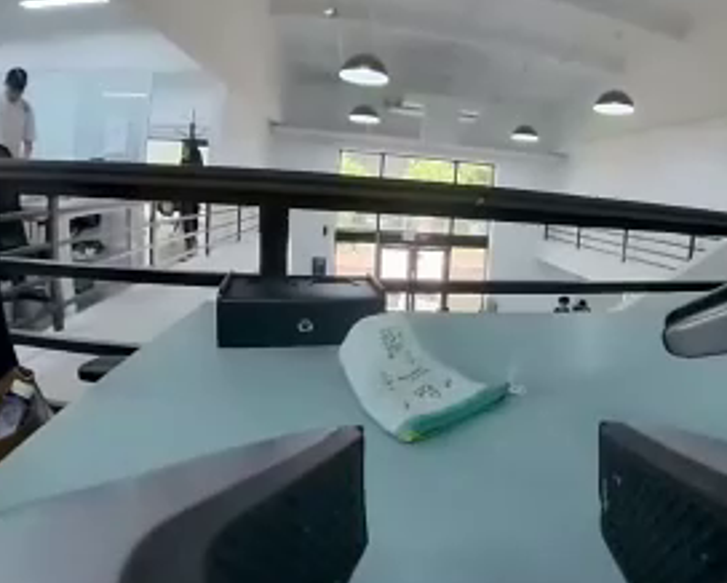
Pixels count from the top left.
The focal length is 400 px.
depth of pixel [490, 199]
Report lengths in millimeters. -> 846
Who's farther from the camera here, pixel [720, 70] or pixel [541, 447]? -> pixel [720, 70]
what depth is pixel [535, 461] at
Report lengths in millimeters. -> 348
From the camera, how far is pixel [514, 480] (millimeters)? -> 329
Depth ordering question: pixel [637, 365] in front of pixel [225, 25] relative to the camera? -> yes
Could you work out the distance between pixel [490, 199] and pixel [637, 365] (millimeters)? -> 480
